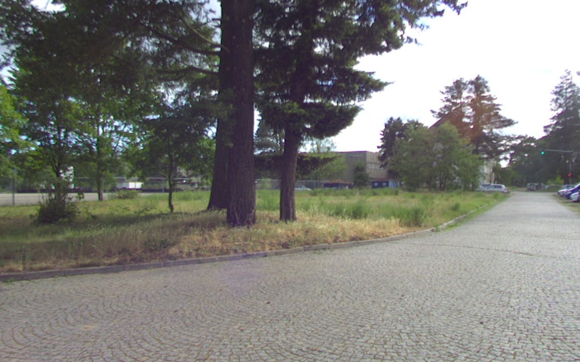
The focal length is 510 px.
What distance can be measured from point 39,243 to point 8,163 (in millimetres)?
17123

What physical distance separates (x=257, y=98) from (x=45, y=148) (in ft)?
71.6

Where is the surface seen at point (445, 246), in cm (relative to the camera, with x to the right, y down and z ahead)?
(391, 159, 1277)

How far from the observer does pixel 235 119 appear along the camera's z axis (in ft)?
41.8

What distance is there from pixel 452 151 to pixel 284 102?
64.4 meters

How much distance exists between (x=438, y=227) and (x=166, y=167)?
1043cm

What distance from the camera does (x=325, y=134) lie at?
14163mm

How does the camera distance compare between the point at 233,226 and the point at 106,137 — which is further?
the point at 106,137

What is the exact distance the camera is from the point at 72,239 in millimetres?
12266

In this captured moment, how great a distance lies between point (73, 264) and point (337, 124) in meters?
7.23

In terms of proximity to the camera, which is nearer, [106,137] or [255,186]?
[255,186]

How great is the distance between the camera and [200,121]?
11.4 meters

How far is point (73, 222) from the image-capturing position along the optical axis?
17656mm

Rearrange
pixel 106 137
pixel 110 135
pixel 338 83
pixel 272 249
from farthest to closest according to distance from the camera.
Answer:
pixel 110 135 > pixel 106 137 > pixel 338 83 > pixel 272 249

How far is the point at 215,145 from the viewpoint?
17178 mm

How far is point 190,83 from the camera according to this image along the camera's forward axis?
1922cm

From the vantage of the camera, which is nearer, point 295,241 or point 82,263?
point 82,263

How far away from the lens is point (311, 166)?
1616cm

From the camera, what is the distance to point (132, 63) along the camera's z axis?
14.8 metres

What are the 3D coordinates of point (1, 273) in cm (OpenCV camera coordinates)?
(-513, 159, 913)

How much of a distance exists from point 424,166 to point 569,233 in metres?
56.6

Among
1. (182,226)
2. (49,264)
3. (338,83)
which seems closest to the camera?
(49,264)

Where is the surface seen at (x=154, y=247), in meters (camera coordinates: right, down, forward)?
(-2.89, 1.38, 10.90)
